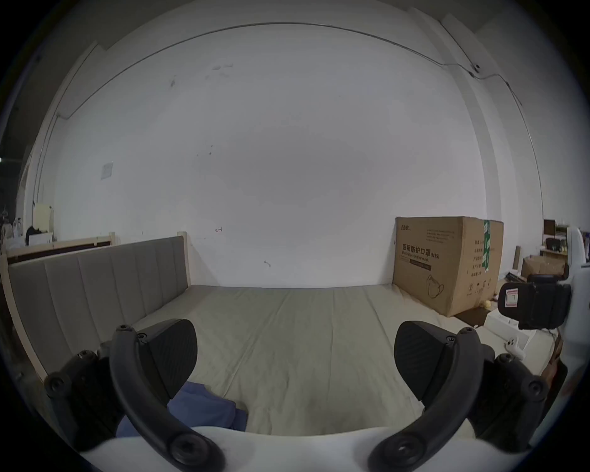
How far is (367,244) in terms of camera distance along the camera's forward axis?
1174 mm

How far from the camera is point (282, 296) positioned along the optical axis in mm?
1025

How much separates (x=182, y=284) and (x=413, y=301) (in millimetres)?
1444

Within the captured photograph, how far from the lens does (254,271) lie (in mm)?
1160

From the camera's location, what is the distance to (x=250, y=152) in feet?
3.623

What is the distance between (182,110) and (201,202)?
87.1 cm

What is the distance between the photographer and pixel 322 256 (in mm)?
1169

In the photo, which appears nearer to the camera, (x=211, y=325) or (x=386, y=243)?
(x=211, y=325)

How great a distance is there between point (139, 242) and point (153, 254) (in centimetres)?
10.9

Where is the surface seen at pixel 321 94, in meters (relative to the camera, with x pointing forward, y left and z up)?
(1.081, -0.197, 1.086)

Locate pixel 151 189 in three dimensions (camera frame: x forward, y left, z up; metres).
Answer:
(1.082, 1.133, 0.367)

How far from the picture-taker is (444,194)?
1.133 metres

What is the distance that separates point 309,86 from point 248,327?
1.644m

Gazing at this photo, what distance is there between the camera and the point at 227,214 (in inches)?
44.40

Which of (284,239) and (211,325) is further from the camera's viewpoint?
(284,239)

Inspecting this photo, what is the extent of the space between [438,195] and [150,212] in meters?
2.320

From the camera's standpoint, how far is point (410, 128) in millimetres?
1088

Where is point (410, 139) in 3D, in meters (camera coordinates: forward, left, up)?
(1.098, -0.930, 0.774)

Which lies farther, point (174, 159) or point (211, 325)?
point (174, 159)

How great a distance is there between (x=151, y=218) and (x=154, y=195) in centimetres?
18.3

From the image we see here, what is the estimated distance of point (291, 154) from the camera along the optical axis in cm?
111.6
